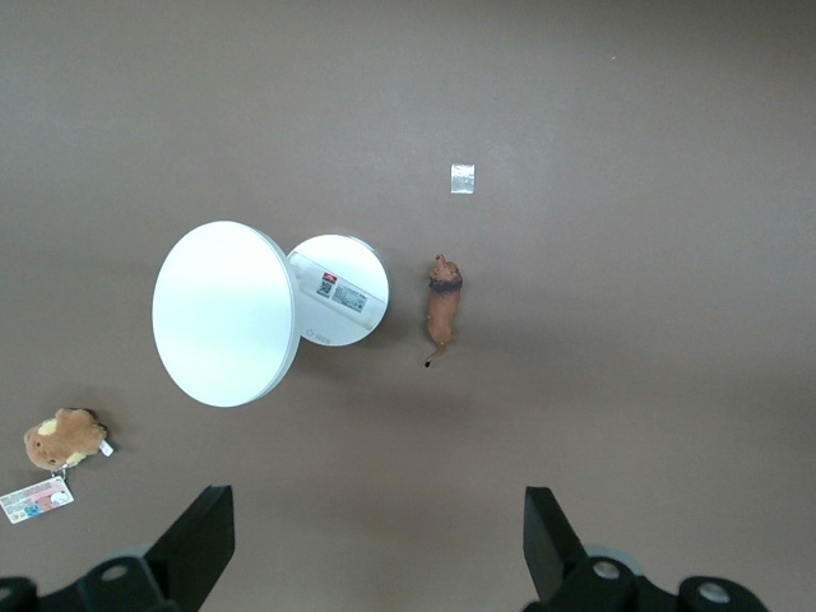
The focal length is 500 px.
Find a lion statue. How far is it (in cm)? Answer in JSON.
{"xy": [441, 306], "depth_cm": 49.3}
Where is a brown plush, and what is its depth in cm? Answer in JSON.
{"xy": [61, 439], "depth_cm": 55.1}
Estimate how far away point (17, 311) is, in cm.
56.1
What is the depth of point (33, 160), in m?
0.532
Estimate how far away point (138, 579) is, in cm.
10.1
